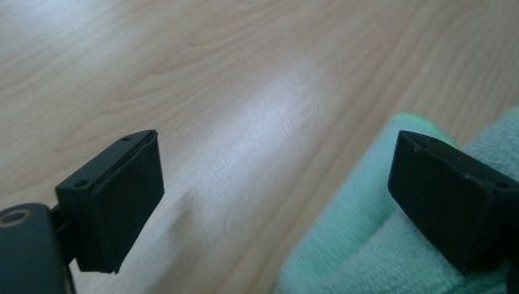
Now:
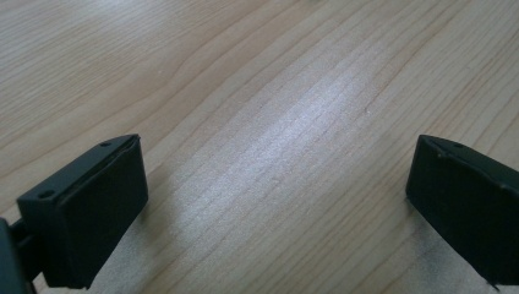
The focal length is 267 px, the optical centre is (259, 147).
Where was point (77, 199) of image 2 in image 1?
on the gripper
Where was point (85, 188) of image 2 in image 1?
on the gripper
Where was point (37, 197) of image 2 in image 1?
on the gripper
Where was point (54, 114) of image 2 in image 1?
out of view
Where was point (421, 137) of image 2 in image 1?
on the gripper
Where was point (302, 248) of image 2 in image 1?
out of view
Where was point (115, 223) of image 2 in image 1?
on the gripper
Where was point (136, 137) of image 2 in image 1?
on the gripper
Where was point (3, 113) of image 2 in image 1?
out of view
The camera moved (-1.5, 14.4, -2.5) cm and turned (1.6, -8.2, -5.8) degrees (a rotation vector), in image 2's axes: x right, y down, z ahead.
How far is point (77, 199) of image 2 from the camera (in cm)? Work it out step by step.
Match in image 1: it moves with the camera, so can't triangulate
Depth by eye ≈ 5.7 cm
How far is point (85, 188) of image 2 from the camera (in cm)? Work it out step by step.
Match in image 1: it moves with the camera, so can't triangulate
Depth by eye ≈ 5.9 cm
